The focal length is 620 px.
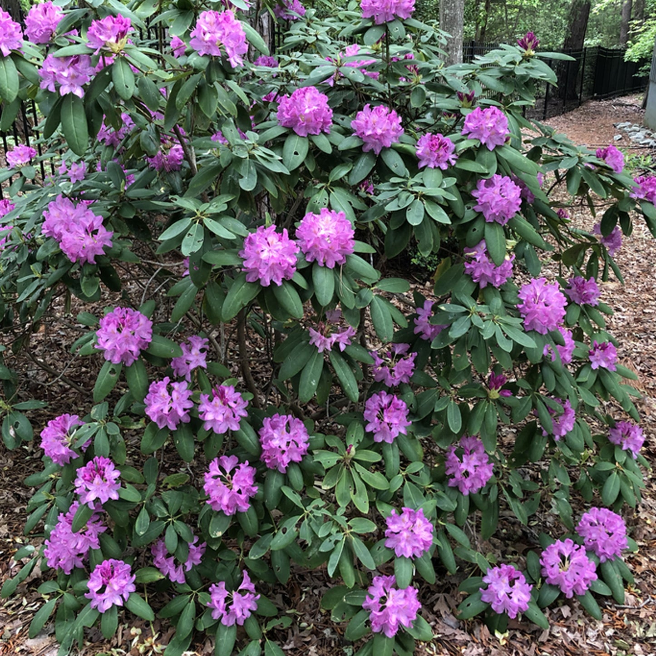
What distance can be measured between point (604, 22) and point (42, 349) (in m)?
31.9

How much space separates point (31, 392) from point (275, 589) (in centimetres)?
172

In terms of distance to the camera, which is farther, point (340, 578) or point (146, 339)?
point (340, 578)

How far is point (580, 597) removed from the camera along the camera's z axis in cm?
230

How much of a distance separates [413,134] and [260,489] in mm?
1333

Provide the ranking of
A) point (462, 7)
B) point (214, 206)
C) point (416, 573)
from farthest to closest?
point (462, 7) > point (416, 573) > point (214, 206)

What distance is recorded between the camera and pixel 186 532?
2037mm

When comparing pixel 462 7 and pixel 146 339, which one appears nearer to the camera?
pixel 146 339

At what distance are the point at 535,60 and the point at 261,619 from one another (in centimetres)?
215

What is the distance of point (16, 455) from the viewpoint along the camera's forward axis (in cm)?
290

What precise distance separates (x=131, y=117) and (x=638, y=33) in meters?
19.3

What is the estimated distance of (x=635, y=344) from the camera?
430 cm

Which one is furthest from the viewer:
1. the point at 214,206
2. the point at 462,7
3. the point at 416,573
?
the point at 462,7

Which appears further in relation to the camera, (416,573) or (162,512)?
(416,573)

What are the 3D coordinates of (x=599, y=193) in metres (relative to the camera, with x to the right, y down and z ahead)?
(0.93, -0.46, 2.14)

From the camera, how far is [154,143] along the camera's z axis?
2.04 m

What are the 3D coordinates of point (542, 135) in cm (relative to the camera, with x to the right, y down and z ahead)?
(82, -74, 238)

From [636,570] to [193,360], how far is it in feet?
6.65

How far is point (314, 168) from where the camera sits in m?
1.93

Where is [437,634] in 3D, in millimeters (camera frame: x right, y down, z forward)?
(391, 1098, 2227)

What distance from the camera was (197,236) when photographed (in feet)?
5.31

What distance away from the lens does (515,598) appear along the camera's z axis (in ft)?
7.06

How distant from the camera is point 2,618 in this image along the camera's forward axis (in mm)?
2211
